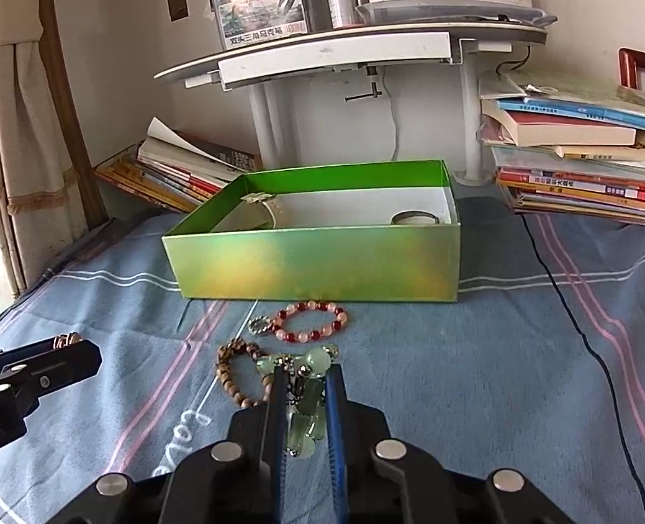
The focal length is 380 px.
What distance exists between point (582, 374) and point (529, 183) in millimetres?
305

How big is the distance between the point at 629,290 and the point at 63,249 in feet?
2.545

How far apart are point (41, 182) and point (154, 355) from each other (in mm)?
387

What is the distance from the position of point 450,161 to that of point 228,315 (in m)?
0.498

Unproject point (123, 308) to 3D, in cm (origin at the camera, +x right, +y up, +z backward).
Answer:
(-22.1, -5.1, -38.4)

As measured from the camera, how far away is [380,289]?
1.077ft

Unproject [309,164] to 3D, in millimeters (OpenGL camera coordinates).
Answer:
(-24, 186, -716)

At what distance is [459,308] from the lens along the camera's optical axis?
1.024 feet

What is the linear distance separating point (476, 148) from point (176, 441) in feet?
1.889

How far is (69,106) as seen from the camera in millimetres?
514

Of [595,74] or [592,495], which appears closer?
[592,495]

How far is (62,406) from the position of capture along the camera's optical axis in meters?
0.258

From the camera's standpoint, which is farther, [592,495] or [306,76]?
[306,76]

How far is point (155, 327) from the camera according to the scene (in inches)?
13.74

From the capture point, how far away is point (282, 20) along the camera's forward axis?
1.495ft

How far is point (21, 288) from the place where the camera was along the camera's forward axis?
0.469m

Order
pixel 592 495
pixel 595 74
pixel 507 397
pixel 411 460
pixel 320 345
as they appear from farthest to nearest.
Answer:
pixel 595 74 → pixel 320 345 → pixel 507 397 → pixel 592 495 → pixel 411 460

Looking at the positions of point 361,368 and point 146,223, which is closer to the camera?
point 361,368

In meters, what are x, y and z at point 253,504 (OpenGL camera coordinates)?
(-0.013, -0.045, -0.060)

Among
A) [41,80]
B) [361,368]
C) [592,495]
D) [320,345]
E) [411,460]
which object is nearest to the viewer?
[411,460]

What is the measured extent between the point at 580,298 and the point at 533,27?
0.931ft

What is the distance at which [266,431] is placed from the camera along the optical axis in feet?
0.259

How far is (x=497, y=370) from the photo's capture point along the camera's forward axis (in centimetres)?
24.3
